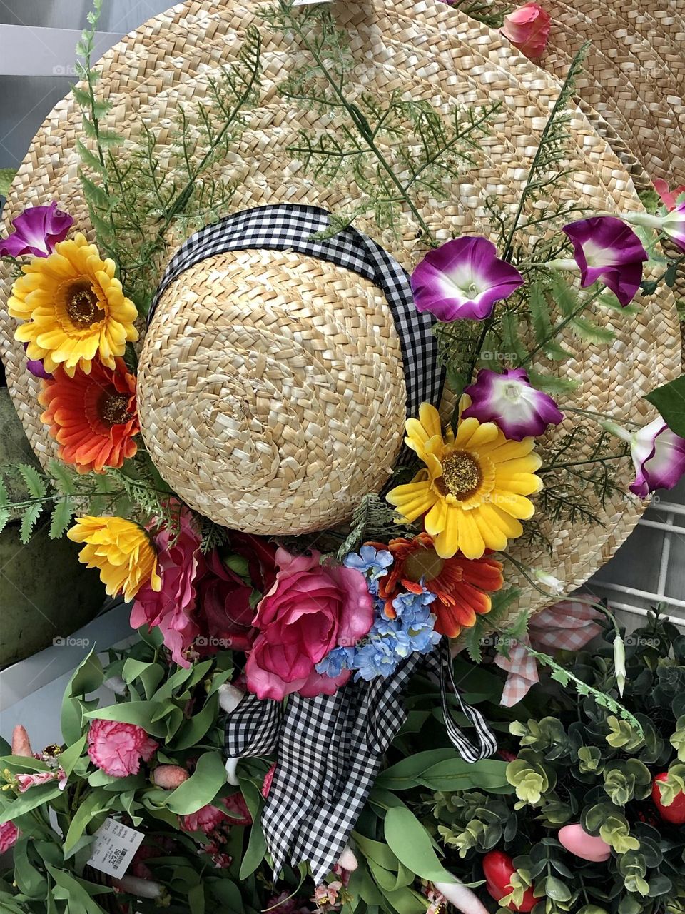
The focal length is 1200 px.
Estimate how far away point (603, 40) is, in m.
0.79
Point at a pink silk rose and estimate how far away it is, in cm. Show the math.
Position in the image: (173, 590)
Endpoints: (175, 661), (183, 509)
Size in pixels = √((183 - 175)² + (661 - 509)²) = 152 px
Actual size ≈ 9.8 cm
Depth = focal length · actual size / size in pixels = 1200 · 9.8 / 152 = 77.4 cm
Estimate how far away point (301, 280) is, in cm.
67.5
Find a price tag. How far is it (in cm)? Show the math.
Position in the image: (114, 847)
Endpoints: (104, 872), (123, 825)
Size in pixels = √((123 - 104)² + (872 - 825)²) = 51 px
Actual size ≈ 3.6 cm
Depth = focal length · actual size / size in pixels = 1200 · 3.6 / 51 = 84.7 cm
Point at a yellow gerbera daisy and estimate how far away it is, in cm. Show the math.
Position in the image: (468, 483)
Endpoints: (420, 407), (506, 544)
Size in pixels = √((506 - 420)² + (544 - 407)²) = 162 px
Actual size ≈ 9.3 cm
Depth = focal length · actual size / size in pixels = 1200 · 9.3 / 162 = 68.9 cm
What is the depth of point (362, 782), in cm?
79.3
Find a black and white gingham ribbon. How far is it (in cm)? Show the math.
Position in the image: (358, 711)
Endpoints: (317, 208), (331, 867)
Size in pixels = √((331 - 317)² + (867 - 208)²) = 659 px
Actual size ≈ 43.7 cm
Depth = focal length · actual size / size in pixels = 1200 · 43.7 / 659 = 79.6 cm
